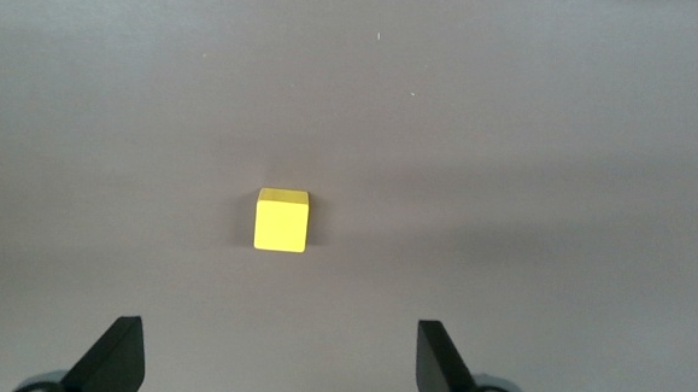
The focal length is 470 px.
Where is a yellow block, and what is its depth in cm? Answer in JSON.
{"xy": [281, 209], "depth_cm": 44.2}
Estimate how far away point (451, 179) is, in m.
0.49
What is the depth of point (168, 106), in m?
0.47
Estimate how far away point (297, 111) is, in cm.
47.4
